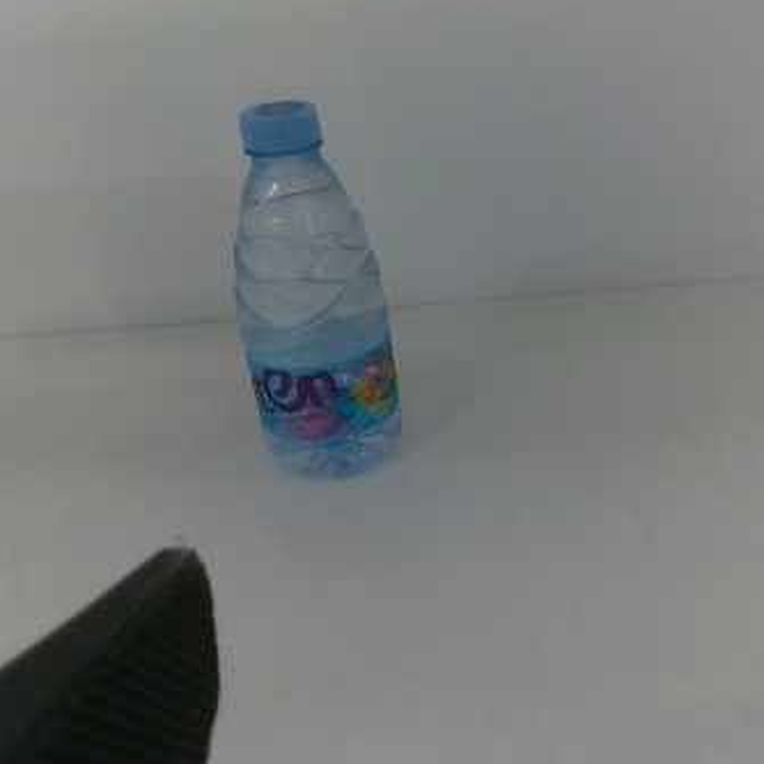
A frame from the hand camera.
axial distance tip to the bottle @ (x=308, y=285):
32.1 centimetres
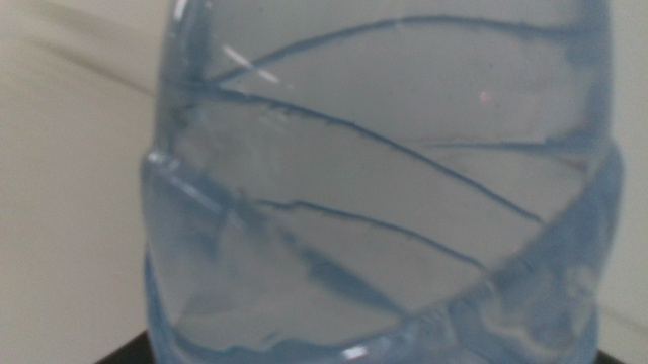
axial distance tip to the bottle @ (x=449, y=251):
14.7 centimetres
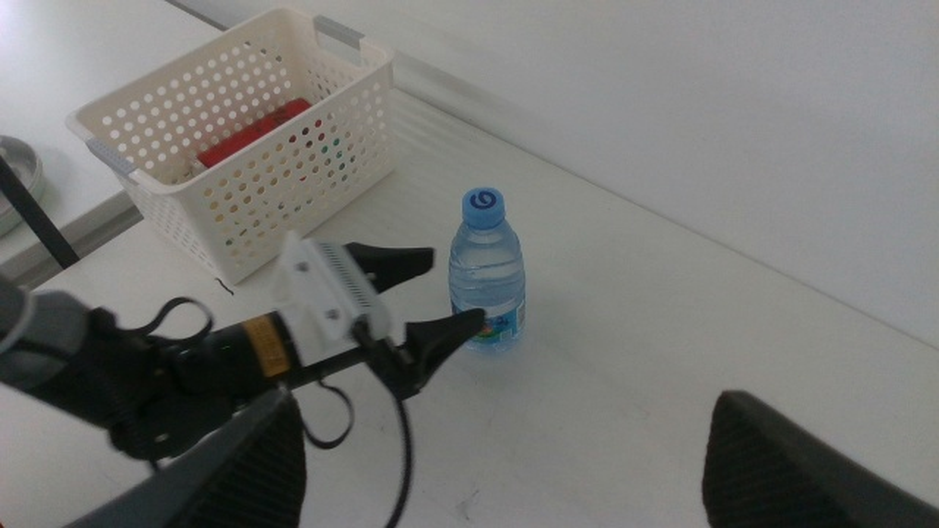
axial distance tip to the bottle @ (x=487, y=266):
37.0 centimetres
